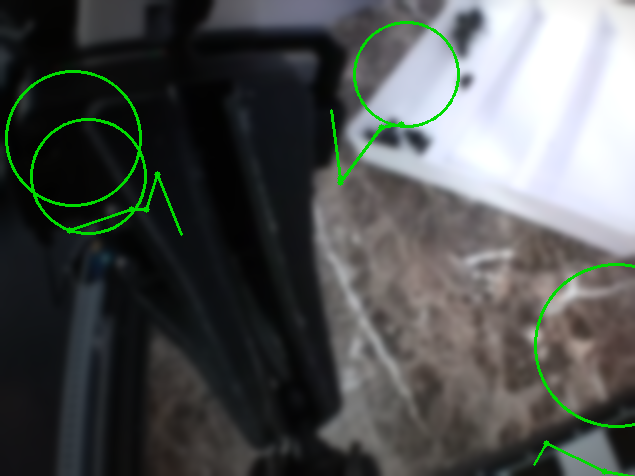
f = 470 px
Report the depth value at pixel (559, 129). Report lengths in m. 0.364 metres
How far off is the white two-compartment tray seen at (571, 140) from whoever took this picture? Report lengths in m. 0.353 metres
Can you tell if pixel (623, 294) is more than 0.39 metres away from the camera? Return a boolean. False
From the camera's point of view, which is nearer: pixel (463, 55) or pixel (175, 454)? Pixel (175, 454)
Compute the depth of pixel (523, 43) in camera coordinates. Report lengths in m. 0.435 metres
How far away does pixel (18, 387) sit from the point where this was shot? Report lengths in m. 0.478 metres
